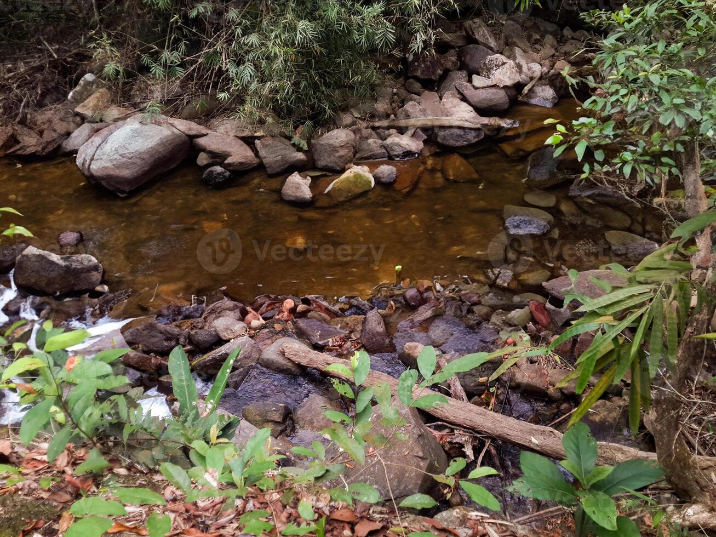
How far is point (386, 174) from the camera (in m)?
5.836
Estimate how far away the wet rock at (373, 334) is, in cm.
354.9
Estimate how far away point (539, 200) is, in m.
5.275
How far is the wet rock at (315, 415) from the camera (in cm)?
283.4
